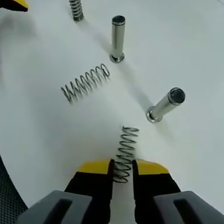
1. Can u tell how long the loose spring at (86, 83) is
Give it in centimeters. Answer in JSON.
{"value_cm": 5}
